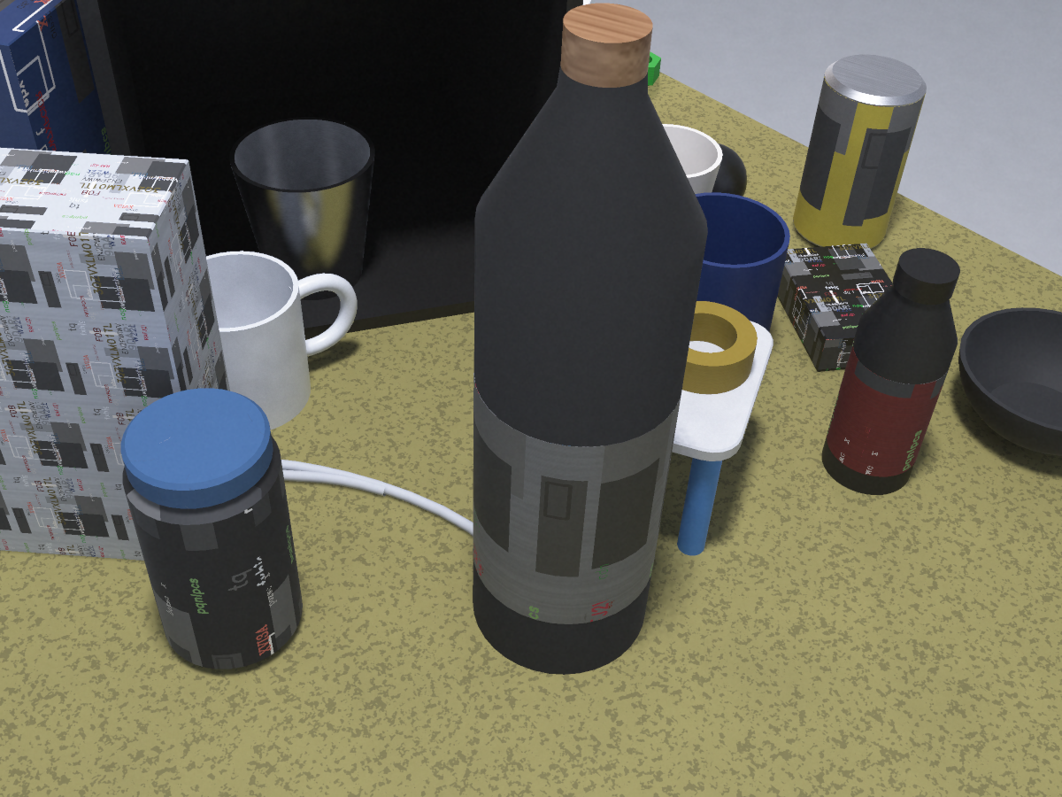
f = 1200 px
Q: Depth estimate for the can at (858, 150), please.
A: 78.6 centimeters
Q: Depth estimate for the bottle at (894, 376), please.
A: 61.5 centimeters
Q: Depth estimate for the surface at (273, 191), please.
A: 69.9 centimeters
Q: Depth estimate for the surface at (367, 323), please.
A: 76.0 centimeters
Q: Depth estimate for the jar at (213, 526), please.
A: 49.9 centimeters
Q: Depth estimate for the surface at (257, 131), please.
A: 74.9 centimeters
